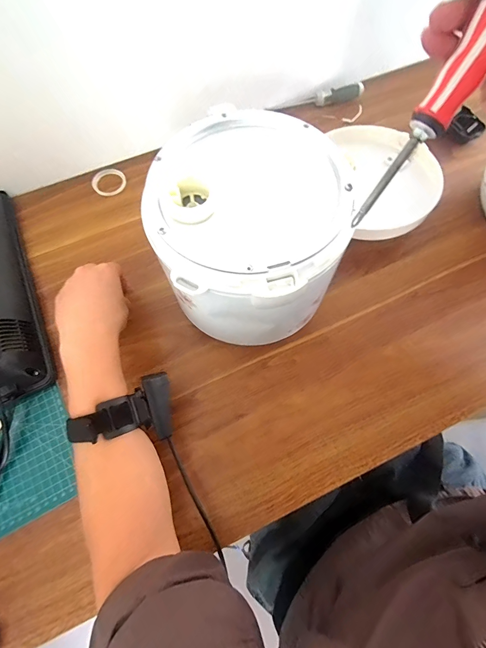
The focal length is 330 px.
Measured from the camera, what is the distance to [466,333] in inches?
17.78

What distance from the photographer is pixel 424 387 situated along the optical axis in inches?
16.62

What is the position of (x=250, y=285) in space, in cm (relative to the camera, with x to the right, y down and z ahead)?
(0.6, -3.3, 27.7)

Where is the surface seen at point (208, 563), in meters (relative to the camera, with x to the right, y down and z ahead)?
(-0.030, 0.212, 0.291)

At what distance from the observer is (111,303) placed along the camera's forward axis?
1.178 feet

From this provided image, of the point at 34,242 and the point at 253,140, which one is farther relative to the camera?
the point at 34,242

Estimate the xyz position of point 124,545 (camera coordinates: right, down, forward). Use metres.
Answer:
(-0.107, 0.200, 0.297)

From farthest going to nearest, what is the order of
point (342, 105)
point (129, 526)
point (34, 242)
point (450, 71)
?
point (342, 105)
point (34, 242)
point (129, 526)
point (450, 71)

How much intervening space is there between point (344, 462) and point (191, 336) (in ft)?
0.815

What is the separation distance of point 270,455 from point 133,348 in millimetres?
223

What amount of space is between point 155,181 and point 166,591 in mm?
344

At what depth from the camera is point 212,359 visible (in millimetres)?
439

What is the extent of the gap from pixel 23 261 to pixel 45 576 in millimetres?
410

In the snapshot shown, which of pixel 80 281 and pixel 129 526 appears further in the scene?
pixel 80 281

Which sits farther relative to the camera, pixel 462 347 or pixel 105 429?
pixel 462 347

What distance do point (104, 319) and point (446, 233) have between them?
1.656 feet

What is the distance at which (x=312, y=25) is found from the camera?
1.950 ft

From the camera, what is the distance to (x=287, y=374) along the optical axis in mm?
428

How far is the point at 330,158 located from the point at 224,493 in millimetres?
374

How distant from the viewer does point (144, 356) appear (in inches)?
17.21

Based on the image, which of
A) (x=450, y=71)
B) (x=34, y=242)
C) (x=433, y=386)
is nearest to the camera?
(x=450, y=71)

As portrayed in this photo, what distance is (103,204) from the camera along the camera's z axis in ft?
1.782

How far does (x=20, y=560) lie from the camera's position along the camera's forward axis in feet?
1.189
